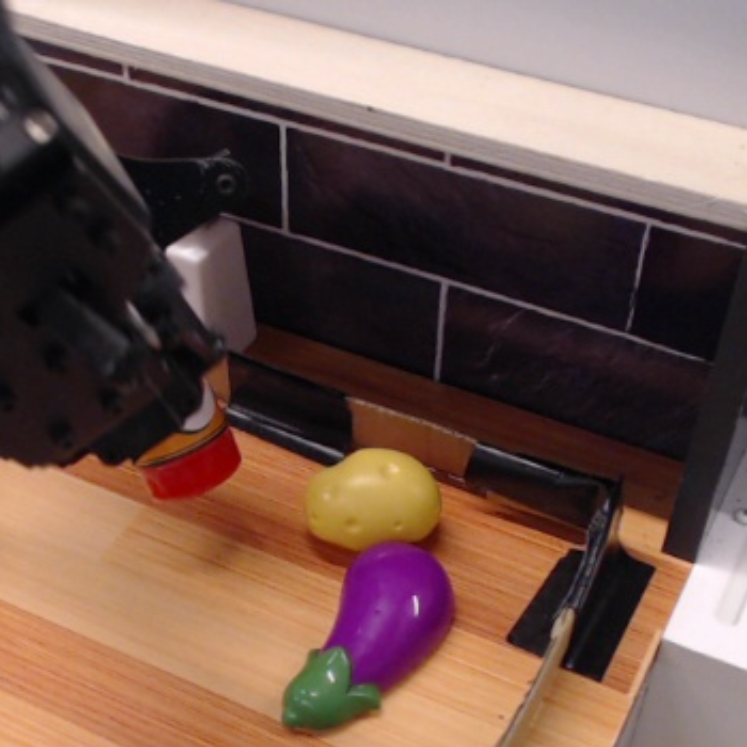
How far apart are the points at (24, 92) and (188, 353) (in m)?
0.117
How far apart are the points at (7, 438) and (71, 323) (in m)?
0.031
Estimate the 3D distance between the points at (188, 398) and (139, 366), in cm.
4.6
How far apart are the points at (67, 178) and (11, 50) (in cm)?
2.1
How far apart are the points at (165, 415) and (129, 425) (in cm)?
0.9
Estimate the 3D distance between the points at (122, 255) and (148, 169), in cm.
15.0
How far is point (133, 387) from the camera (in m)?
0.250
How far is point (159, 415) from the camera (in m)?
0.298
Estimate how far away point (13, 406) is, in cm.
23.3
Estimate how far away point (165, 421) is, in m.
0.299
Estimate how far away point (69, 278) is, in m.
0.216
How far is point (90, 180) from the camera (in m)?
0.193
